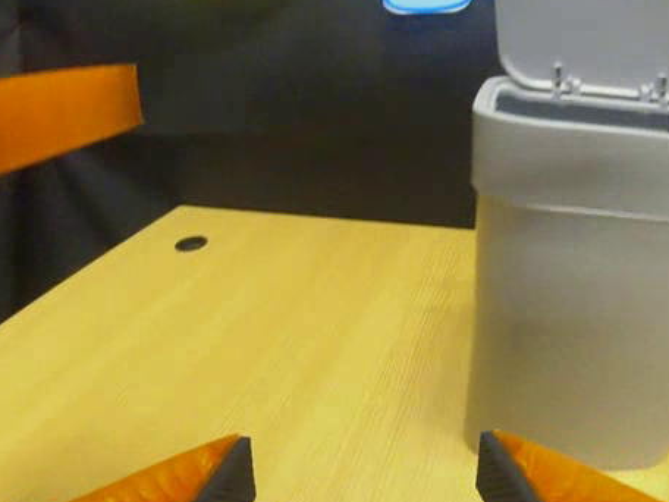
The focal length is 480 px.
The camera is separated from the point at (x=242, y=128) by 69.0 cm.
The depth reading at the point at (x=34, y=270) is 82.2 cm.
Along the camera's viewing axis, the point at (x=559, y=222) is 20.0 cm out.
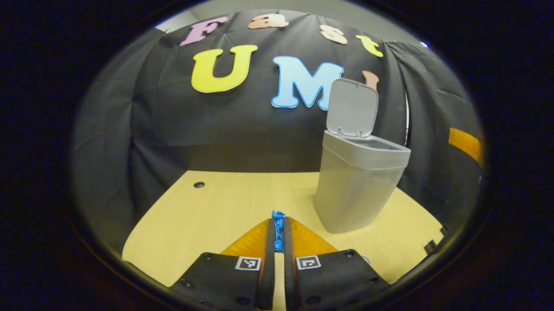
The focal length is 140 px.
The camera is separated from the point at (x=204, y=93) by 53.9 cm.
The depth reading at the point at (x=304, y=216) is 43.9 cm.
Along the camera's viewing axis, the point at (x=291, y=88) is 59.9 cm out.
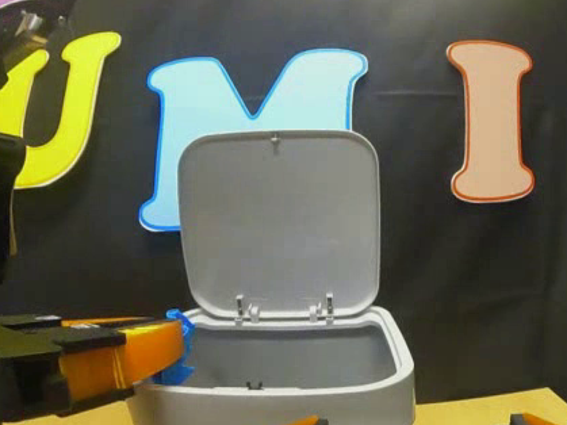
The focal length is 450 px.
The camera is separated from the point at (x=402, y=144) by 59.1 cm.
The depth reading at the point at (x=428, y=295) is 61.5 cm.
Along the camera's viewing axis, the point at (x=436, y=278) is 61.2 cm out.
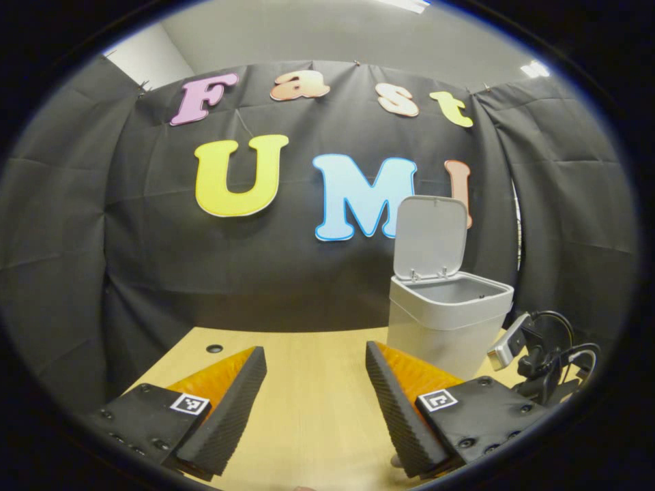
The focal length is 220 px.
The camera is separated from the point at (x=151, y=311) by 61.8 cm.
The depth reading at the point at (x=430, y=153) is 79.7 cm.
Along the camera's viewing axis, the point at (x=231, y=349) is 57.7 cm out.
